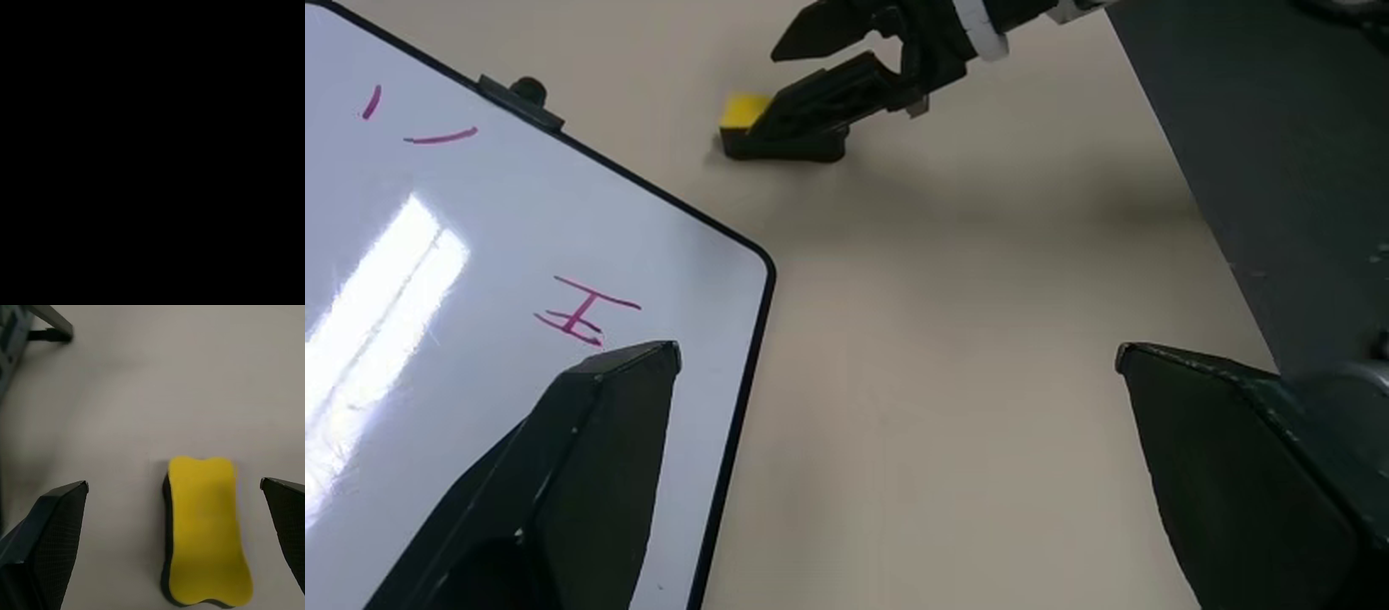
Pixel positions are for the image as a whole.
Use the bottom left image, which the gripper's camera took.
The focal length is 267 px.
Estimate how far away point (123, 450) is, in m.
0.164
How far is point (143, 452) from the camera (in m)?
0.165
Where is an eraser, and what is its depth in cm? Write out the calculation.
Location: (208, 529)
Endpoints: (206, 602), (209, 458)
Span in pixels = √((209 − 206)² + (602 − 458)²) = 144 px
Real span ≈ 7.1 cm
Distance = focal length × real span / span in pixels = 267 × 7.1 / 144 = 13.2 cm
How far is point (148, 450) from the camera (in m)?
0.166
